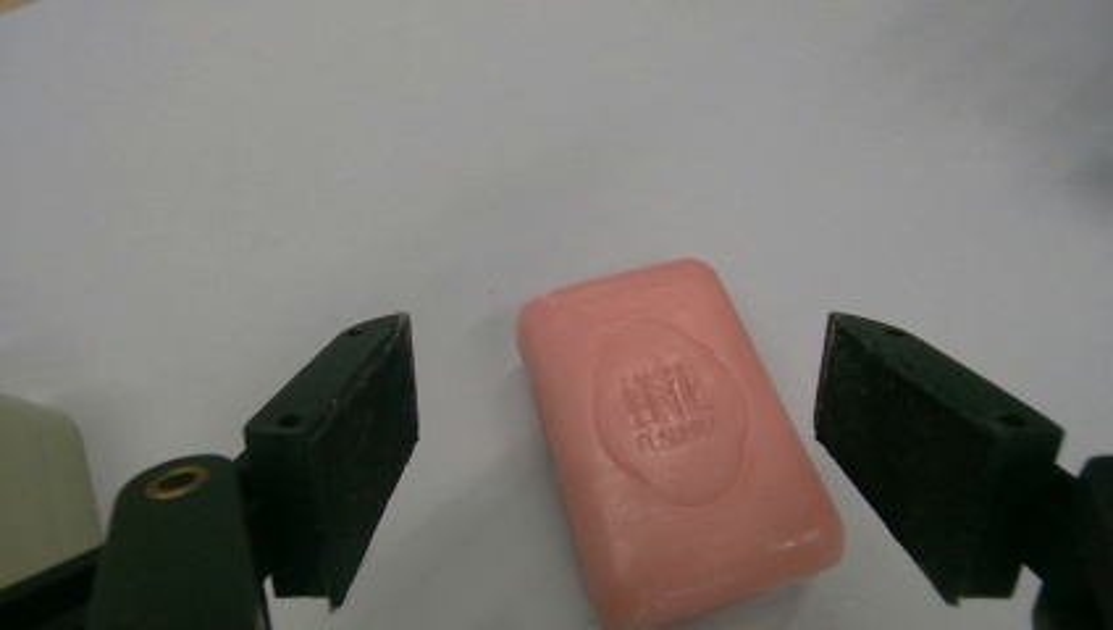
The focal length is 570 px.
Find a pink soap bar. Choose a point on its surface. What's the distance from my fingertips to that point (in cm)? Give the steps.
Where the fingertips would meet: at (605, 353), depth ≈ 11.4 cm
Pink soap bar: at (704, 518), depth ≈ 11.3 cm
Forward = object depth − fingertip depth = 11.3 − 11.4 = -0.1 cm
Right of the fingertips ≈ 2.0 cm
Down from the fingertips ≈ 3.3 cm
Total distance = √(forward² + right² + down²) = √((-0.1)² + 2.0² + 3.3²) = 3.9 cm
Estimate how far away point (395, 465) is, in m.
0.088
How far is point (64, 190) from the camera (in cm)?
19.8
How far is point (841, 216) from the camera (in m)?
0.184
